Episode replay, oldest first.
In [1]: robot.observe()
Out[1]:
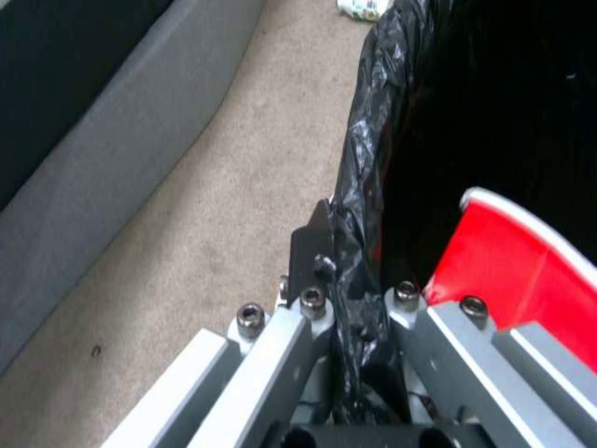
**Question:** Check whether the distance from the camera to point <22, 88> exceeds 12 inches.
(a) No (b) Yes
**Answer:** b

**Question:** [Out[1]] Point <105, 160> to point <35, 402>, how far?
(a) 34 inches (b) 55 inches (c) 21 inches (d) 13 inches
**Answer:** d

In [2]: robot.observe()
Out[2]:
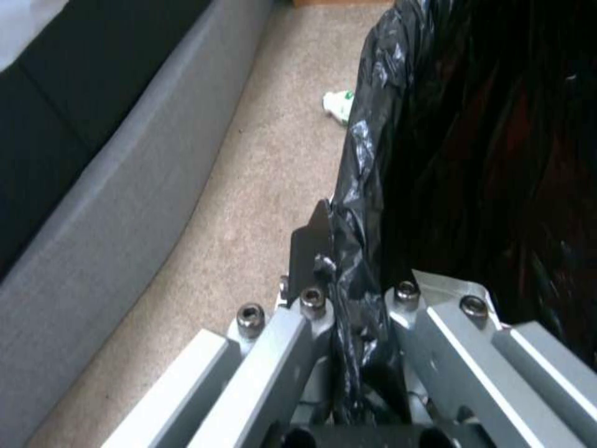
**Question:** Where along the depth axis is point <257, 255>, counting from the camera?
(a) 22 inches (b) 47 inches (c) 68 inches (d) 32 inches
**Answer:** a

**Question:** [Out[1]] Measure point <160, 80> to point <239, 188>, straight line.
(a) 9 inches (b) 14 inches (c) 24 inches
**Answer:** a

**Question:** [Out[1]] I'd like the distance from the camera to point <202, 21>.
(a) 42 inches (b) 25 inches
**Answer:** b

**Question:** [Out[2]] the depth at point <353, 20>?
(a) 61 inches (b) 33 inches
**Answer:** b

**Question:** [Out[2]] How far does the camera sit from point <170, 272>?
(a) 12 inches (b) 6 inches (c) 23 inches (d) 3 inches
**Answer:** c

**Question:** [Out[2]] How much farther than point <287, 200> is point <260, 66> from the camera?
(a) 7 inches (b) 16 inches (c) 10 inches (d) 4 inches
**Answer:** c

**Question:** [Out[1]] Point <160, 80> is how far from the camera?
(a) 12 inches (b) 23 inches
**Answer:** b

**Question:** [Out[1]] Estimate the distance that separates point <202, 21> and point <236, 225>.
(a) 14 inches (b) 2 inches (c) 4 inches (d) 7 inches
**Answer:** a

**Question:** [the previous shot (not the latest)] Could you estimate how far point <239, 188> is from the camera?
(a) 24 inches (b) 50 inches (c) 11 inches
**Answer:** a

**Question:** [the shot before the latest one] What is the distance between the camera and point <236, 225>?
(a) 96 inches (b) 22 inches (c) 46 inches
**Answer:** b

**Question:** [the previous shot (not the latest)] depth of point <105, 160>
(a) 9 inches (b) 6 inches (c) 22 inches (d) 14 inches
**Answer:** c

